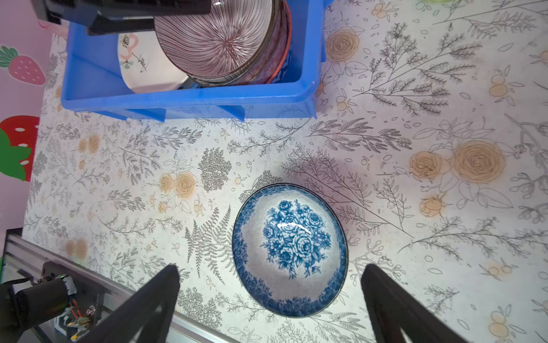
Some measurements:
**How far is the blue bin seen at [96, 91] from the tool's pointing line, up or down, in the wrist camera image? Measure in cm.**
For the arm to point straight at the blue bin, its up/down shift in the gripper's own frame is 5.1 cm up.

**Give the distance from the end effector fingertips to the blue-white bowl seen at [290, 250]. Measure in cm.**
The distance separating the blue-white bowl from the fingertips is 14.3 cm.

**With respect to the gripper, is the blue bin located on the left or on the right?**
With respect to the fingers, the blue bin is located on the left.

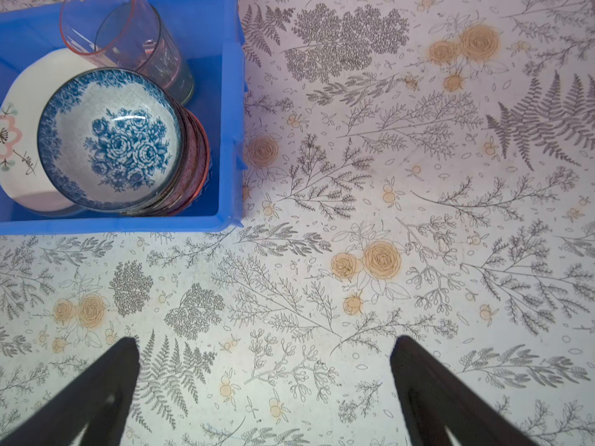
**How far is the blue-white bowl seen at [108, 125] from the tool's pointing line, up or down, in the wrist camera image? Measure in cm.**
For the arm to point straight at the blue-white bowl, its up/down shift in the gripper's own frame is 2.9 cm up.

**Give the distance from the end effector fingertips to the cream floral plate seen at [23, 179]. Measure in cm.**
The distance separating the cream floral plate from the fingertips is 40.9 cm.

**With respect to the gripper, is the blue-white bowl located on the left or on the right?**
With respect to the fingers, the blue-white bowl is located on the left.

